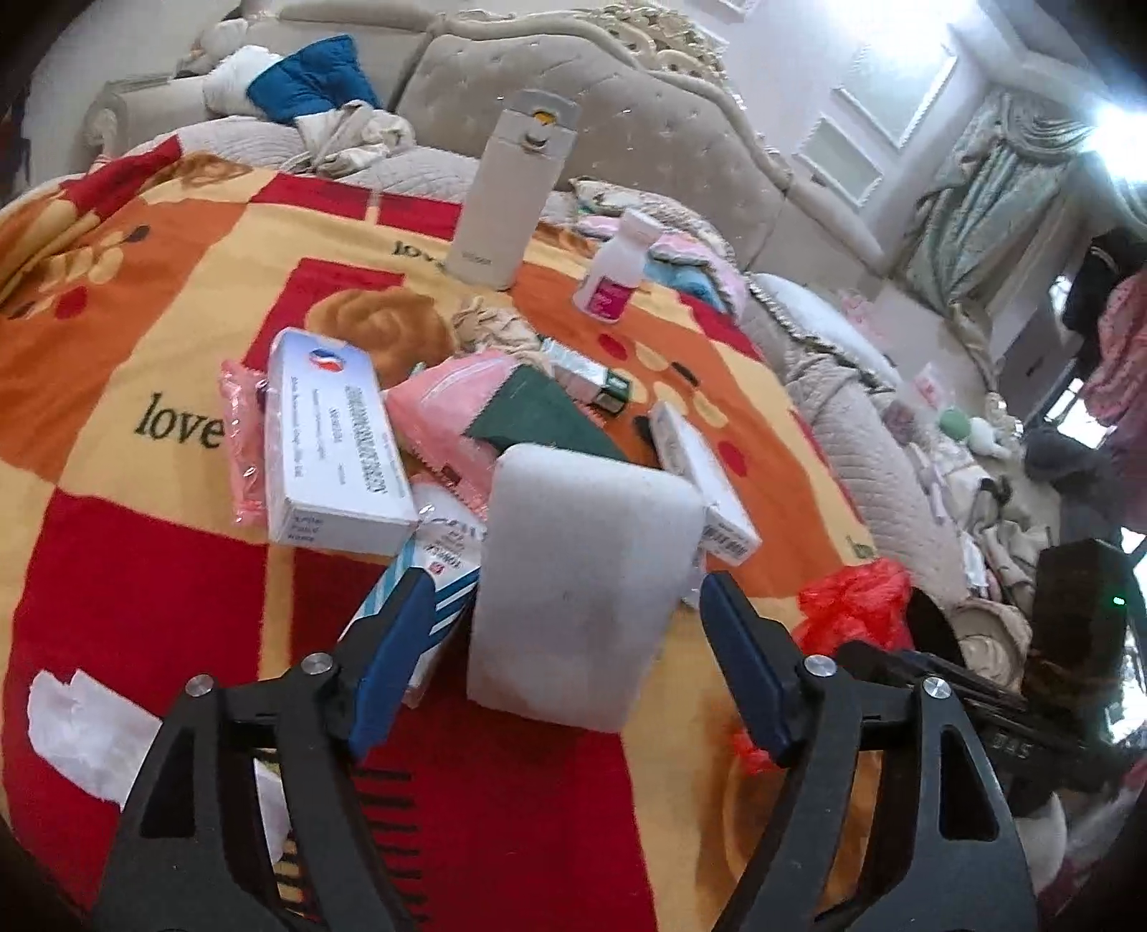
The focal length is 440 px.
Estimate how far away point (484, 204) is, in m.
0.29
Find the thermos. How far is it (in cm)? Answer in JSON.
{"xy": [502, 194], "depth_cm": 28.7}
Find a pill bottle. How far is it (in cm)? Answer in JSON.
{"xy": [614, 269], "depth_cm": 36.2}
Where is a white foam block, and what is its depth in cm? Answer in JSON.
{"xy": [585, 581], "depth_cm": 11.8}
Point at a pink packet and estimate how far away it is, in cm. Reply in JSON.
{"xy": [438, 409], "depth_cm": 16.9}
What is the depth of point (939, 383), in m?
0.98
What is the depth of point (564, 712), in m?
0.13
